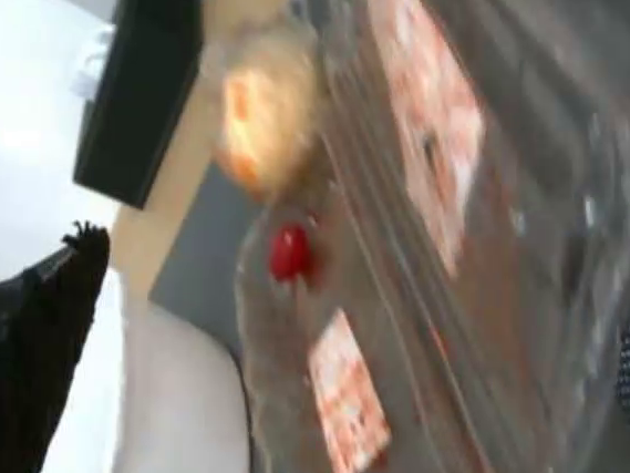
If you stretched a string from the surface at 158,372 straight to the tray at 467,290, how long would it be in centimetres? Digits only.
16.9
In this picture, how far from the camera is the tray at 467,290 in centimetres? Digits only.
21.8
Along the viewing direction, how far away is the surface at 228,102 in centimetres? Digits only.
33.1
